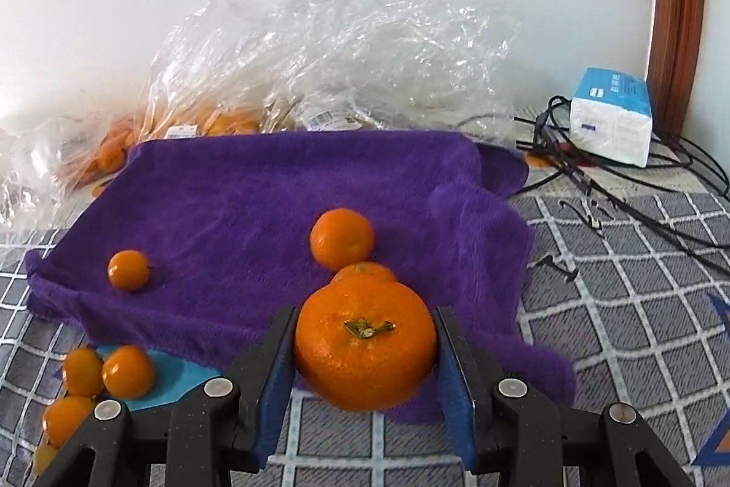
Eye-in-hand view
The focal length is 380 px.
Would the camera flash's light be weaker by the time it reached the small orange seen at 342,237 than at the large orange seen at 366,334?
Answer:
yes
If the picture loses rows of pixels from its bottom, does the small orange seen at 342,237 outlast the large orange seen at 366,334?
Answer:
yes
